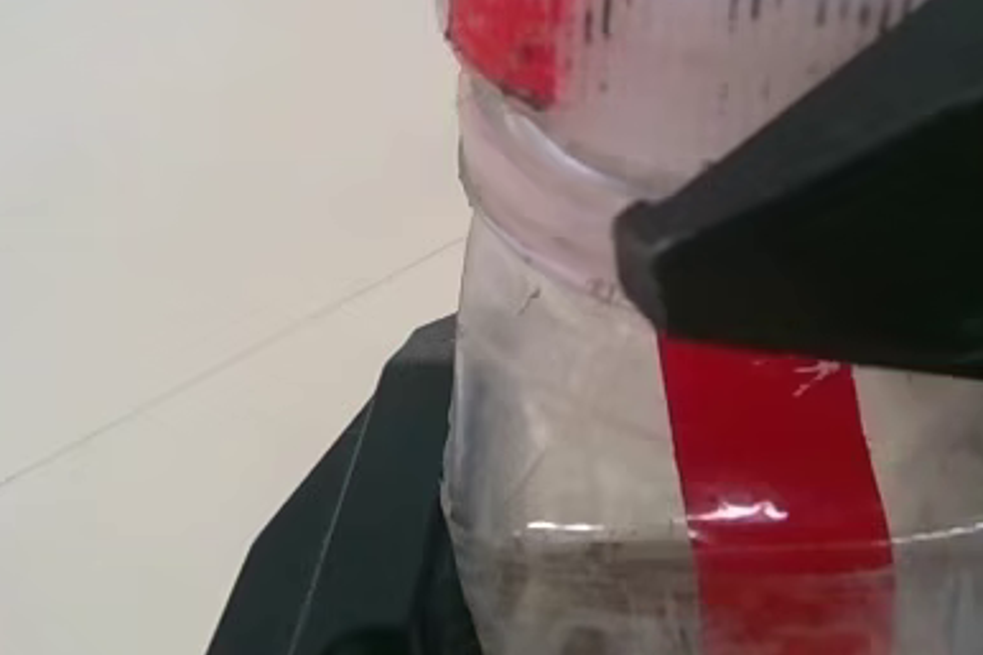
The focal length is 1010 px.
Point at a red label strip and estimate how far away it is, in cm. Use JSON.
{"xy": [783, 498], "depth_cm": 5.8}
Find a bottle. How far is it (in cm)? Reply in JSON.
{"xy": [765, 579], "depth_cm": 5.7}
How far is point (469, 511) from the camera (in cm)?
6.2
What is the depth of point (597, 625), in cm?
6.0
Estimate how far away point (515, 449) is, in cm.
6.2
